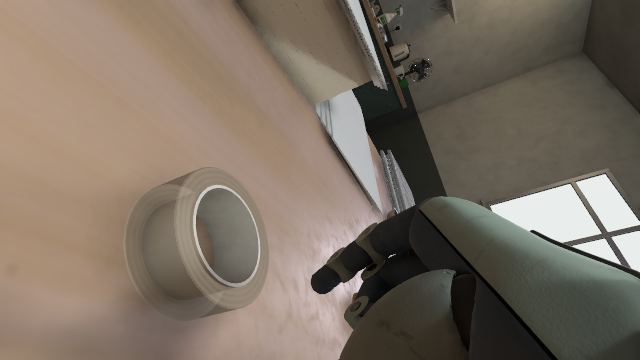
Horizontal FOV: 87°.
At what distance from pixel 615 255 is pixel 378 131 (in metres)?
2.894

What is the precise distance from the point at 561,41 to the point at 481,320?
500.8 centimetres

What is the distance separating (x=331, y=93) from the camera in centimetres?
75.0

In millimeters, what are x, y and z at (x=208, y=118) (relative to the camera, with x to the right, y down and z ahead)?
(-124, -68, 375)

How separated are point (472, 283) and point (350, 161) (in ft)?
2.678

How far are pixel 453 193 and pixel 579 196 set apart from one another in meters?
1.146

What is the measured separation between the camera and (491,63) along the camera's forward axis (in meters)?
4.077

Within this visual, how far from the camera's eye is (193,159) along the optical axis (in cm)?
32.9

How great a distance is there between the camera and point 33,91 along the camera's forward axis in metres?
0.209

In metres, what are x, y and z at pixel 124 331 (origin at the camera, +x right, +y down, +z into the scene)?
(-0.123, 0.095, 0.212)

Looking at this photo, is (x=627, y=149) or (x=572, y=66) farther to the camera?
(x=572, y=66)

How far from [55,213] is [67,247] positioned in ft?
0.069

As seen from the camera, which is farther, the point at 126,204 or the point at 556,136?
the point at 556,136

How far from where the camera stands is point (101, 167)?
0.235 meters

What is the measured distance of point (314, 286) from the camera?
0.530 feet

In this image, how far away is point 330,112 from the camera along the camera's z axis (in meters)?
0.859

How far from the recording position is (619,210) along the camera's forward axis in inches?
120.70

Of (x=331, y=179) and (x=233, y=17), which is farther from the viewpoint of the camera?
(x=331, y=179)

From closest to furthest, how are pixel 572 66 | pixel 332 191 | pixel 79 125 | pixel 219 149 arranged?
pixel 79 125 < pixel 219 149 < pixel 332 191 < pixel 572 66

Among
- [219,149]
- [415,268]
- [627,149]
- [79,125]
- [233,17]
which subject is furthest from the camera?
[627,149]

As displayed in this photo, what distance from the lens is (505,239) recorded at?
0.077 metres

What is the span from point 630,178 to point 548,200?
0.697 metres

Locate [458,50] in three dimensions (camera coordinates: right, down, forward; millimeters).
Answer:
(1597, -1493, 3891)
